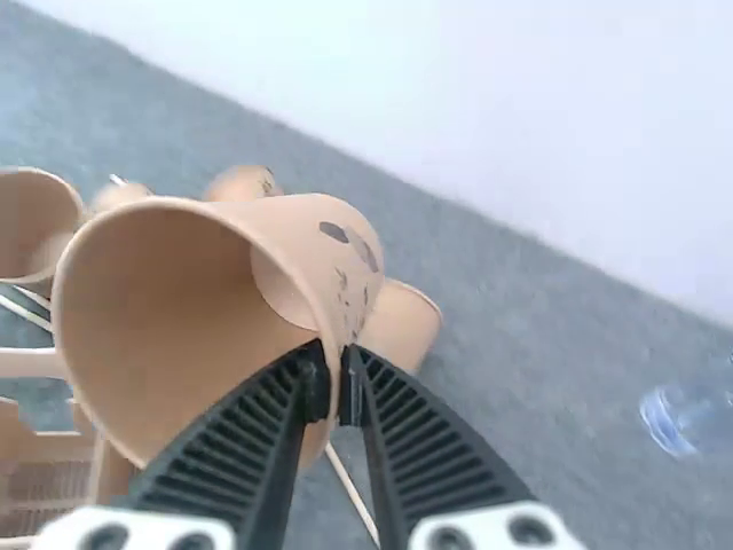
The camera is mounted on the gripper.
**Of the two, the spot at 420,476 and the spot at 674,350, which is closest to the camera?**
the spot at 420,476

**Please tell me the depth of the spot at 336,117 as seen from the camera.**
540 mm

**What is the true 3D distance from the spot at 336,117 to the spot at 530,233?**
252 mm

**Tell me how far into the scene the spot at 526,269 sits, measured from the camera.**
564 mm

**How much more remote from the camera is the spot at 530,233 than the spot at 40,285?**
266 mm

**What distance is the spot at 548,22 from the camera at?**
421 mm

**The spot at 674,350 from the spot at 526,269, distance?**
188 mm

